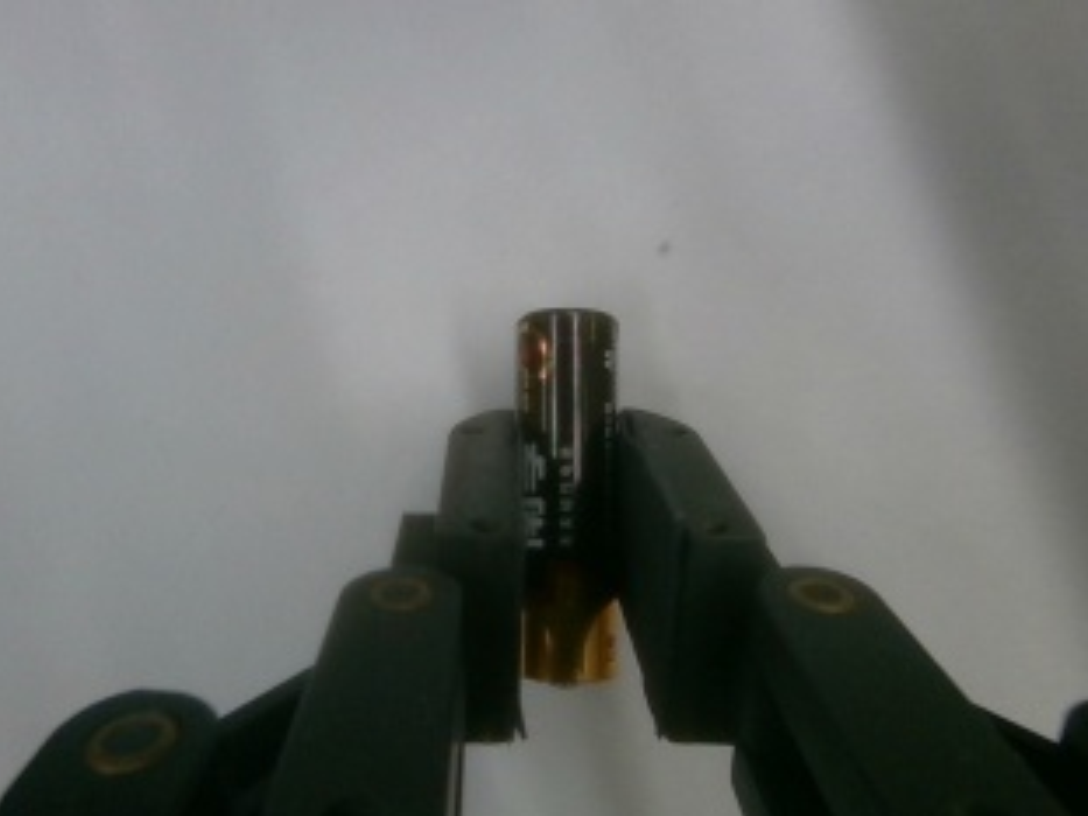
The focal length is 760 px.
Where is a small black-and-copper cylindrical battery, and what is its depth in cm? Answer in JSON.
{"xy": [564, 337], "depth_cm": 9.0}
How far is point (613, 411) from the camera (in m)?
0.09
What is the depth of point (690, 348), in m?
0.13
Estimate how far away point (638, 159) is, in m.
0.13
